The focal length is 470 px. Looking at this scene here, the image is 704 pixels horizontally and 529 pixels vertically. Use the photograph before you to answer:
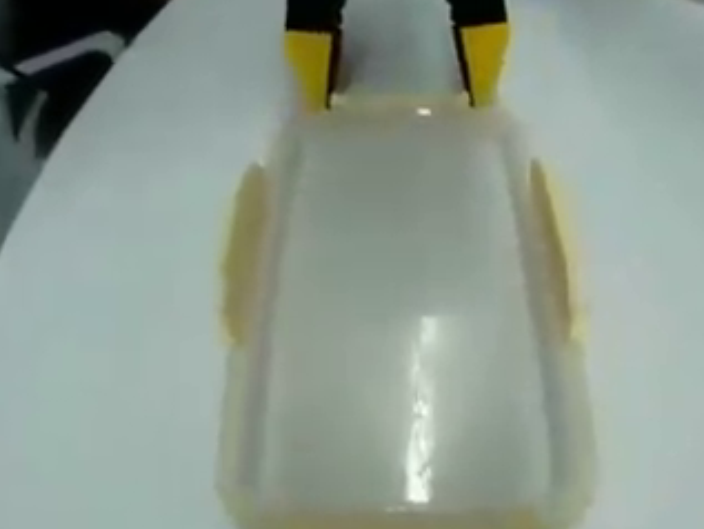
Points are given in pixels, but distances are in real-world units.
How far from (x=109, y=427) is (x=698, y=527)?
0.663 feet

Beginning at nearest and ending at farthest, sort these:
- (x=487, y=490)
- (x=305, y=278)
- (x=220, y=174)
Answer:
1. (x=487, y=490)
2. (x=305, y=278)
3. (x=220, y=174)

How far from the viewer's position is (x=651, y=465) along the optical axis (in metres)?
0.116

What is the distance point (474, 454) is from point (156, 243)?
0.149 metres

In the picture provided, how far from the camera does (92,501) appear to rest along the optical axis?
128 mm

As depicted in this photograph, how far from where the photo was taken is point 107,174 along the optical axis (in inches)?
8.69

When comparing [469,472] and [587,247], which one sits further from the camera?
[587,247]

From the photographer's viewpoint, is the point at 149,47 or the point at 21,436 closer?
the point at 21,436

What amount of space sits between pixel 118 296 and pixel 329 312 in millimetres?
92

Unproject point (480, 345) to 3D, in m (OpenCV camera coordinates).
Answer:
(0.038, 0.024, 0.135)

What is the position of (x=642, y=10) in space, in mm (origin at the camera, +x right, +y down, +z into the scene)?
(236, -229, 302)

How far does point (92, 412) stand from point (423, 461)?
11.9 centimetres

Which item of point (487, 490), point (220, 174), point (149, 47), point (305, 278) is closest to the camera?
point (487, 490)

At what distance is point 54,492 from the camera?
130 mm

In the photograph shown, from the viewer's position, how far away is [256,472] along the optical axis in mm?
123

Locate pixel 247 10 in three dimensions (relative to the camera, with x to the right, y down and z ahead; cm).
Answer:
(-8.3, -19.6, 31.8)

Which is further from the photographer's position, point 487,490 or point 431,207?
point 431,207

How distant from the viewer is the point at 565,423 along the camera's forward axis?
0.126 metres

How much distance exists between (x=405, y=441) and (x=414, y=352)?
27mm

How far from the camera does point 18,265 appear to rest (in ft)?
0.638

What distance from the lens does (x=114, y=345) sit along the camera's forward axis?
0.531 ft

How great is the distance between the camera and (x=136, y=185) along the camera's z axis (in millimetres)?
211

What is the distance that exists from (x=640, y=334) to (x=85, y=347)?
0.685ft
